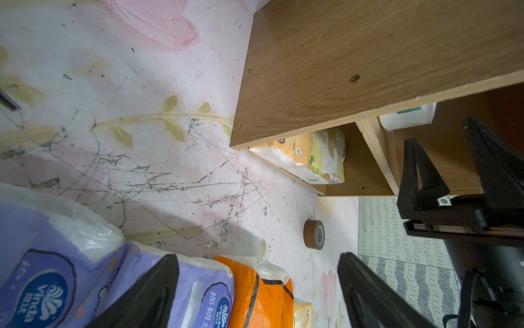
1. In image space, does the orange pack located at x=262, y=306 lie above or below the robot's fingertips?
In the photo, the orange pack located at x=262, y=306 is below the robot's fingertips.
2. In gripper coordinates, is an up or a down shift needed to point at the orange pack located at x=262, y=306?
You'd move down.
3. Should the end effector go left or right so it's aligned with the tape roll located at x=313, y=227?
Right, no doubt.
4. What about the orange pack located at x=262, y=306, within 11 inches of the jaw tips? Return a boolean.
True
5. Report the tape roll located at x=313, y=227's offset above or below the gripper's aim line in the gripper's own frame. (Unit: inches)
Move the gripper 8.2 inches down.
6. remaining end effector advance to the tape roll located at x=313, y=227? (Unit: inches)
The tape roll located at x=313, y=227: 8.9 inches.
